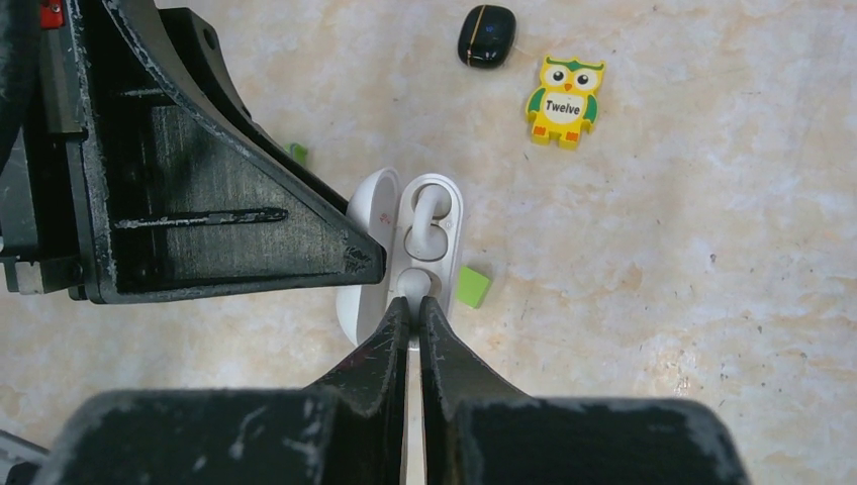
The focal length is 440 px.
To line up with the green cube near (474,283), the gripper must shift right.
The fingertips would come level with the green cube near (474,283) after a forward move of 110 millimeters.
